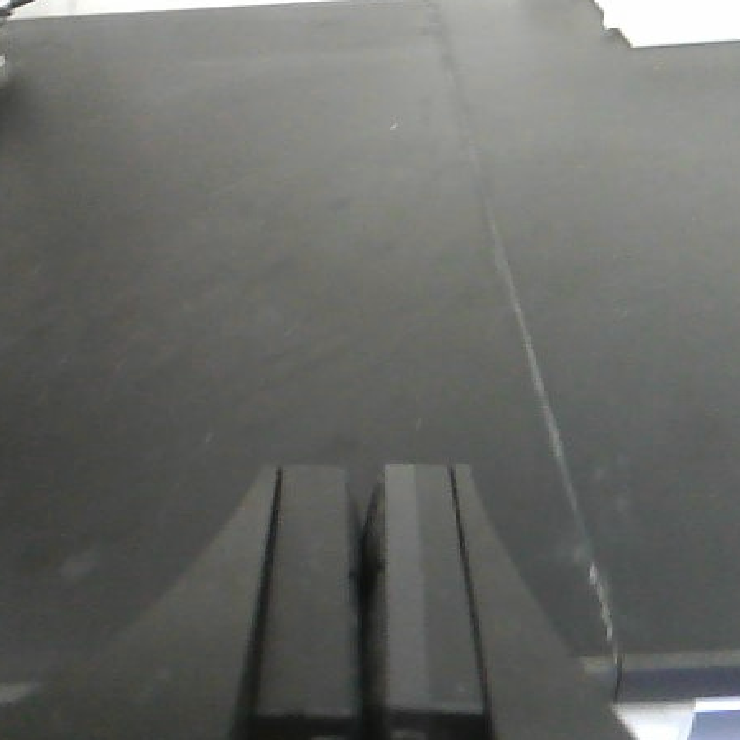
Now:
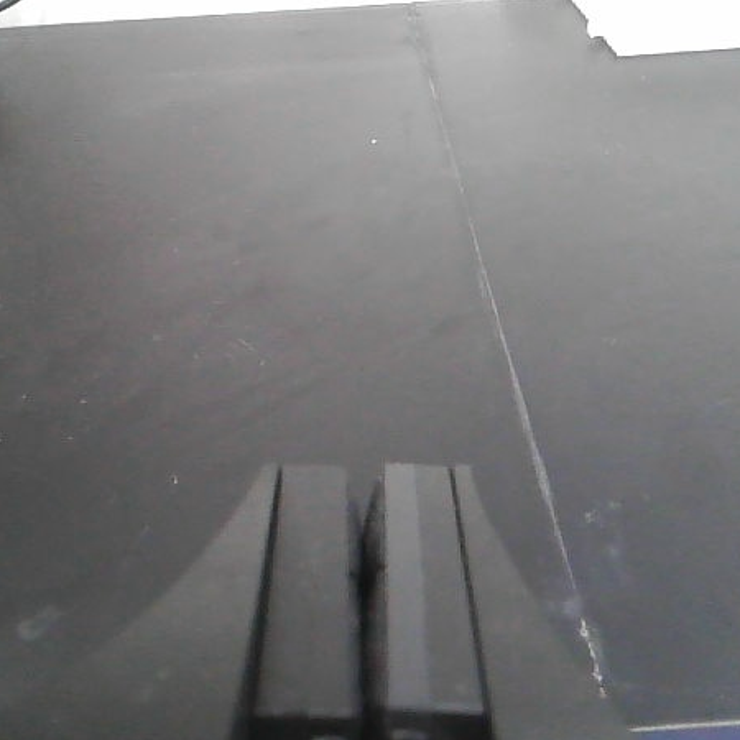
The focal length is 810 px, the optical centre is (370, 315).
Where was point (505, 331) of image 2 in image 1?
[520, 304]
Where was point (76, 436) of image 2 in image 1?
[113, 396]
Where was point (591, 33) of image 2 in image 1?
[606, 25]
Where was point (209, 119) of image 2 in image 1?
[234, 105]
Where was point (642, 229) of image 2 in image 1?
[653, 210]
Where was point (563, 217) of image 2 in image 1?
[577, 199]
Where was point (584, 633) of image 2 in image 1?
[593, 576]
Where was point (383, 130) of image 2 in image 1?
[403, 116]
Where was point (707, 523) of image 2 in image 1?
[711, 479]
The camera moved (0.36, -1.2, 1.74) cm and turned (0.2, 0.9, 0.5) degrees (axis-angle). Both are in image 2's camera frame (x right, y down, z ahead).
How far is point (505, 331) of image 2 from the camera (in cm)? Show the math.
Match in image 1: (520, 304)
Lens distortion: small
With the camera's turn undone = (520, 304) rotated by (-0.2, -0.9, -0.5) degrees = (507, 306)
Shift in y = 306 - 331 = -25 px
Pixels from centre = 306 - 315 = -9 px
Depth = (focal length * move down - pixels from centre * move ahead) / shift = (810 * (-1.2) - (-9) * 1.74) / (-25) = (-972 - (-15.66)) / (-25) = -956.34 / (-25) = 38.3 cm
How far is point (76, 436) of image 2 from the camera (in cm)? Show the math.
Match in image 1: (113, 396)
Lens distortion: small
With the camera's turn undone = (113, 396) rotated by (-0.2, -0.9, -0.5) degrees = (100, 402)
Shift in y = 402 - 436 = -34 px
Pixels from centre = 402 - 315 = 87 px
Depth = (focal length * move down - pixels from centre * move ahead) / shift = (810 * (-1.2) - 87 * 1.74) / (-34) = (-972 - 151.38) / (-34) = -1123.38 / (-34) = 33.0 cm
